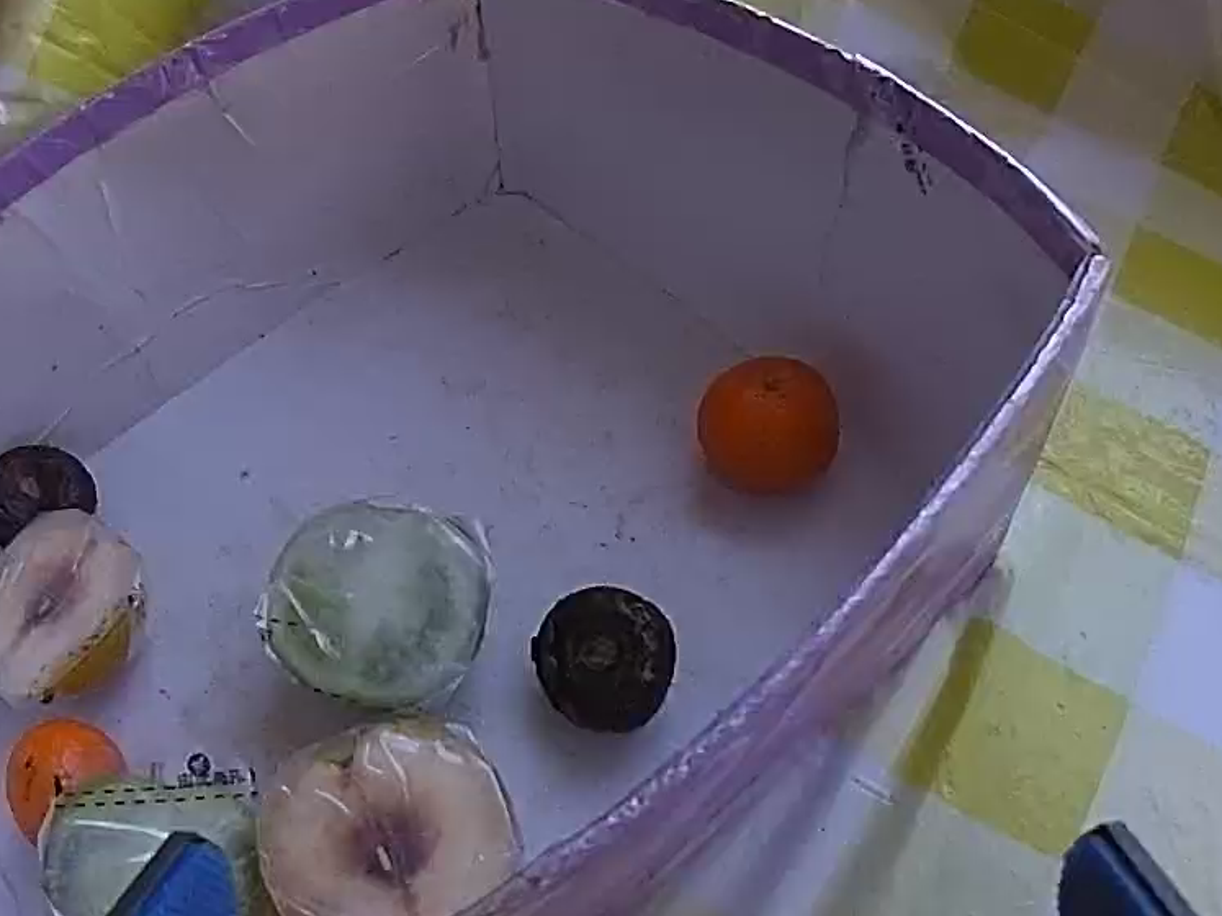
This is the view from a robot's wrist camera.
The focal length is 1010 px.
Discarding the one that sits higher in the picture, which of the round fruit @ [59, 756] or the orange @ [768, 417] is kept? the round fruit
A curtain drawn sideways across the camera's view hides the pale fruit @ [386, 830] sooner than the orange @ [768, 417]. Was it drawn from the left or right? left
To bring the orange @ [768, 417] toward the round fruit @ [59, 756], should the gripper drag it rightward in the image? no
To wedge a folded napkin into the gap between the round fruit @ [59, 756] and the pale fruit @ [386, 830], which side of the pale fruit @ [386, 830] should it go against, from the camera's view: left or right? left
